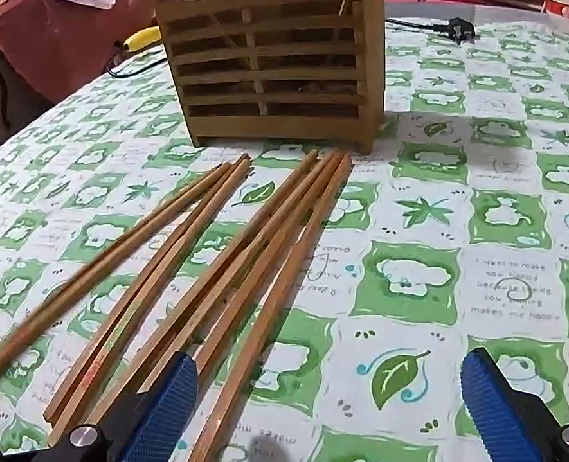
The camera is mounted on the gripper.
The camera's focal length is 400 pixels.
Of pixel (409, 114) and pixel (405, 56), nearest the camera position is pixel (409, 114).
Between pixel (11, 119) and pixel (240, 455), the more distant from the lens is pixel (11, 119).
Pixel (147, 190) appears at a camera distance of 264 mm.
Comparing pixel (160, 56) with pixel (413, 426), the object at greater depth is pixel (160, 56).
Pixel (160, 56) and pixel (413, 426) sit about 646 mm from each other.
